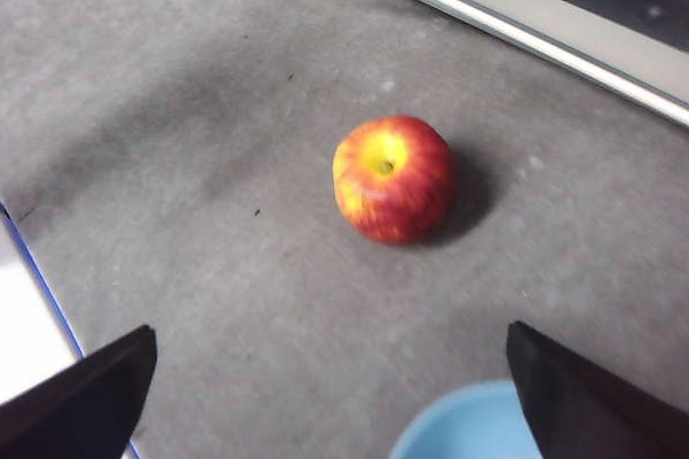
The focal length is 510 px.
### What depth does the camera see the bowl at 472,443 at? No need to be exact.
10 inches

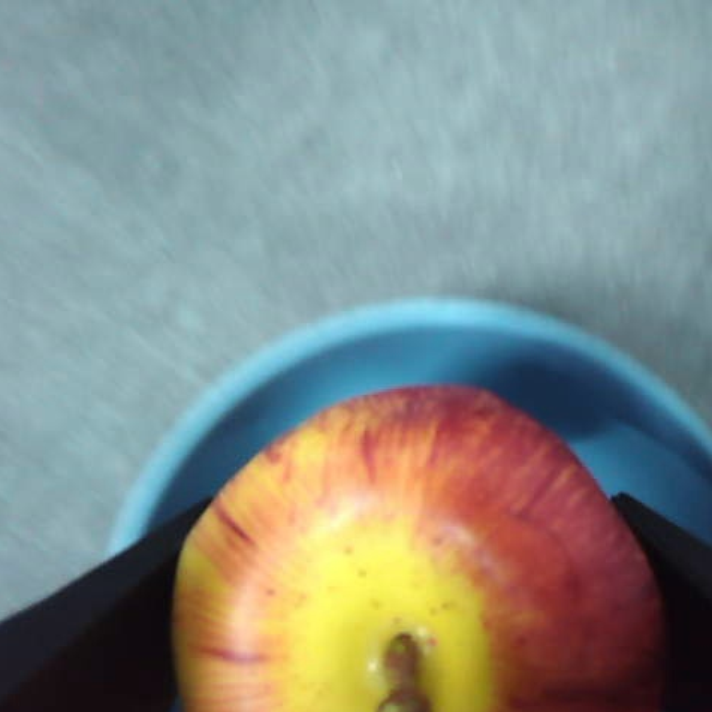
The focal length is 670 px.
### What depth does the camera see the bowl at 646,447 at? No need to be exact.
6 inches

